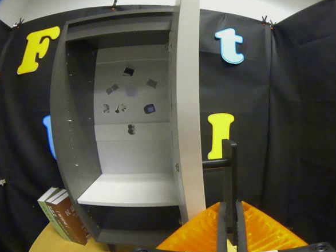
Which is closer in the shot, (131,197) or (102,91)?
(131,197)

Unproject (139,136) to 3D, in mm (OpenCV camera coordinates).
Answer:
(-123, 50, 790)

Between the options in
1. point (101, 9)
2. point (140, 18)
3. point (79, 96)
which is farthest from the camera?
point (101, 9)

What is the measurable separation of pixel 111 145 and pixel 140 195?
11.88 inches

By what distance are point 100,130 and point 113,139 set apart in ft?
0.245

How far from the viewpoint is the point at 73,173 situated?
1.817 feet

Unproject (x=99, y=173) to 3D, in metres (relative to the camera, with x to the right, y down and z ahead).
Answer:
(-0.317, 0.231, 0.770)

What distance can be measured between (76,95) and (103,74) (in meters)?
0.207

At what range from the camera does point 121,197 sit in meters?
0.567

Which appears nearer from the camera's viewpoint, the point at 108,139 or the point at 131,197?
the point at 131,197

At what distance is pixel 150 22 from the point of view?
1.546 ft

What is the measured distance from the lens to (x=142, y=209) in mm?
780

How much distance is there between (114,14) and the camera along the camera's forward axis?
1.475 ft

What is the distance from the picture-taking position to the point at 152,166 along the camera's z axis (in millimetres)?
800

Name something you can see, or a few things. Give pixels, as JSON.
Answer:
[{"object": "cabinet door", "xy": [189, 82]}]

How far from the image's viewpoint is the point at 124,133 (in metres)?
0.789

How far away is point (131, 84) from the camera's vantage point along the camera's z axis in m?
0.783

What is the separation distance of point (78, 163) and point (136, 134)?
286 mm
